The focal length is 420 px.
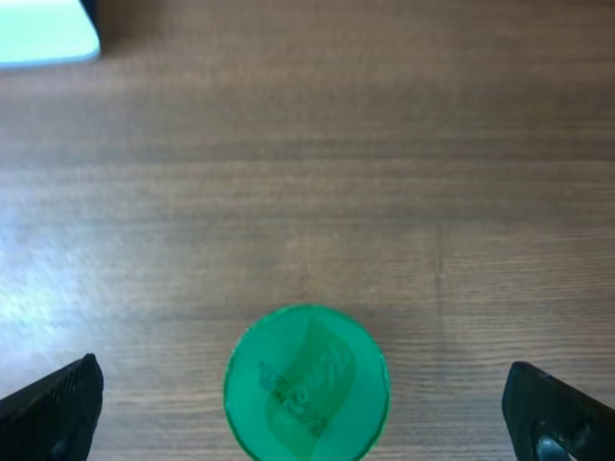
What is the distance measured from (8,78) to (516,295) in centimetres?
36.3

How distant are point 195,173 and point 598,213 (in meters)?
0.259

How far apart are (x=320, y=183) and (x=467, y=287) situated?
0.110 metres

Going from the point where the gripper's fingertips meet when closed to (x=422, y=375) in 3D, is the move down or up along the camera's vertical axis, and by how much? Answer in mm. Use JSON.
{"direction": "down", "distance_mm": 50}

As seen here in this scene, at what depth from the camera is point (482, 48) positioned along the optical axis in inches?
11.45

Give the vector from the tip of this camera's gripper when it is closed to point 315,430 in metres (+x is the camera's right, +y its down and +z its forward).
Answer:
(0.004, 0.036, 0.050)

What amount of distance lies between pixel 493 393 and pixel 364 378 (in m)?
0.127

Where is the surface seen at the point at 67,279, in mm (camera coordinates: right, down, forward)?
(-146, 30, 249)

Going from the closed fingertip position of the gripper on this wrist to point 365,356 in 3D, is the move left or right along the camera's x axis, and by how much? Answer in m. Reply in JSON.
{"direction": "right", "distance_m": 0.023}

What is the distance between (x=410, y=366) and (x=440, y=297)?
0.146ft

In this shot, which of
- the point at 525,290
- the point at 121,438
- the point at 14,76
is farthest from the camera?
the point at 14,76

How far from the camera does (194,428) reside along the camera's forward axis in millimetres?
232

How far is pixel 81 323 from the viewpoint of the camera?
24.4cm

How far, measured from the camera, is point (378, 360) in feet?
0.519

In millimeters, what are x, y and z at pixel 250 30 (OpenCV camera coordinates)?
(-40, -141, 291)

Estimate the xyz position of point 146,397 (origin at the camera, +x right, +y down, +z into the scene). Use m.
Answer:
(-0.092, 0.095, 0.235)

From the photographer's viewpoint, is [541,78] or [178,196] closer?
[178,196]

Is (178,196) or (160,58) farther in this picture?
(160,58)

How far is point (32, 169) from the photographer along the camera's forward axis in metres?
0.265

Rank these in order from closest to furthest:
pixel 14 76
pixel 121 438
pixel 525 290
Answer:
pixel 121 438, pixel 525 290, pixel 14 76

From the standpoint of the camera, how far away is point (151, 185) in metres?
0.264

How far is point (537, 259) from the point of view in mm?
257

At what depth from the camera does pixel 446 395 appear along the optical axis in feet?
0.783

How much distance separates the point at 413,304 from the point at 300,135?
12.9 cm

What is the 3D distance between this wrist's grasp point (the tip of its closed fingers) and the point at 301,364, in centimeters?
6.0

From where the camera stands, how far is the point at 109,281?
25.0cm
